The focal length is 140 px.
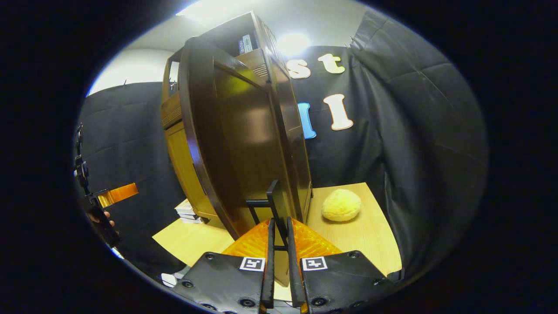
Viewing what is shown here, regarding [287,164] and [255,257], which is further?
[287,164]

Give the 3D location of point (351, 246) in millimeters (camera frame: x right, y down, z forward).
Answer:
(248, 339, 353)

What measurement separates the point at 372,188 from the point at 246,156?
1092 mm

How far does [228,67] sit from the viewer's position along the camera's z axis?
0.439 feet

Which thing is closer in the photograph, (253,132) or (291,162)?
(253,132)

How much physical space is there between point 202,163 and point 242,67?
186mm

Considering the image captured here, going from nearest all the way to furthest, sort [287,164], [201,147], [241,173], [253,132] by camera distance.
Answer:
[201,147] < [241,173] < [253,132] < [287,164]

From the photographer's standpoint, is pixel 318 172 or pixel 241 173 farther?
pixel 318 172

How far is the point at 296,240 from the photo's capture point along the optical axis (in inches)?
3.67

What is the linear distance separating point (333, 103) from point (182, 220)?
1418 millimetres

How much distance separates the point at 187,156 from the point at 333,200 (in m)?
0.634

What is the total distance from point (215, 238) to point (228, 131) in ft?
2.140

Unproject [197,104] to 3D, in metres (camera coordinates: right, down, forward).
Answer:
(-0.071, -0.054, 0.095)

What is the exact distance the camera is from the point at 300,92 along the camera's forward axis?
930 millimetres

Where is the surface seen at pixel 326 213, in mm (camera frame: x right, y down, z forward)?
(190, 245, 517)

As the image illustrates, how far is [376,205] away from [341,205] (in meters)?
0.224

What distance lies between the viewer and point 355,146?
92.9 cm

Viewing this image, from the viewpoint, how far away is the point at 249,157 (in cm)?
18.6

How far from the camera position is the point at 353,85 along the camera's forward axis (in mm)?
828

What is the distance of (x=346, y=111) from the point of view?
0.892 meters

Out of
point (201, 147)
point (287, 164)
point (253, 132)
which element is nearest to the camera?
point (201, 147)

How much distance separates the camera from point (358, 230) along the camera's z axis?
1.358 feet

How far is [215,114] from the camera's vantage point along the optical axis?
0.121 meters
